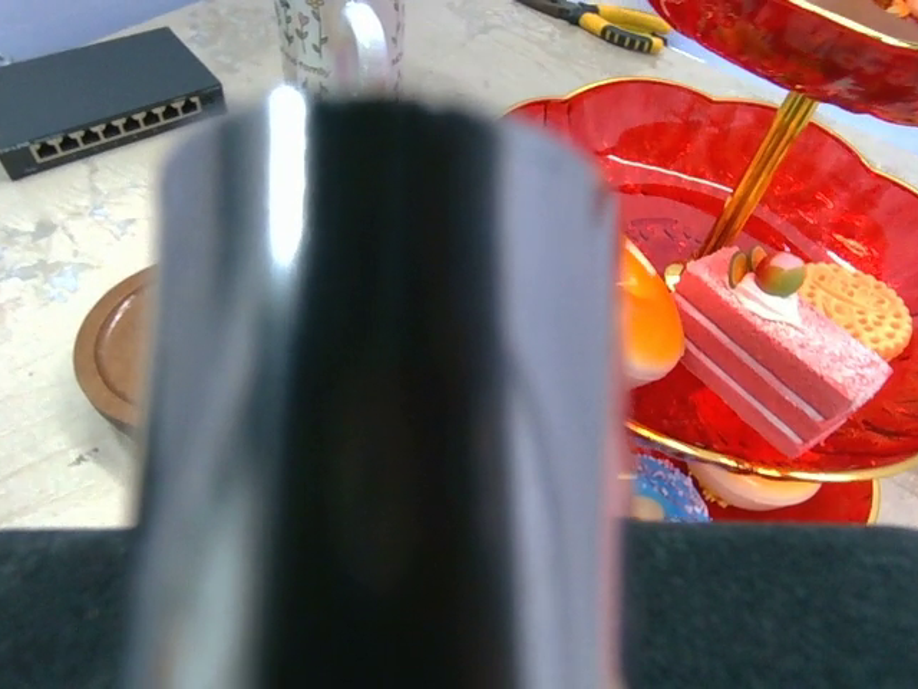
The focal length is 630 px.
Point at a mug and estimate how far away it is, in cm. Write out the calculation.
Pixel: (339, 35)
Opposite edges: (281, 48), (402, 48)
Apparent size = 402 - 281 = 121 px
True size ≈ 8.0 cm
Depth = focal length · true size / apparent size = 630 · 8.0 / 121 = 41.7 cm
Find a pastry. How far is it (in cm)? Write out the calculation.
Pixel: (775, 358)
Opposite edges: (694, 260), (842, 422)
Apparent size = √((842 - 694)² + (422 - 260)²) = 219 px
True size ≈ 6.8 cm
Depth = focal length · true size / apparent size = 630 · 6.8 / 219 = 19.6 cm
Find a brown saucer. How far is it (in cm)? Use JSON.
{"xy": [111, 340], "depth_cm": 30.8}
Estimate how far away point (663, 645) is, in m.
0.031
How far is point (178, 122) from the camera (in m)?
0.464
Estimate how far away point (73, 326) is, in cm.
35.2
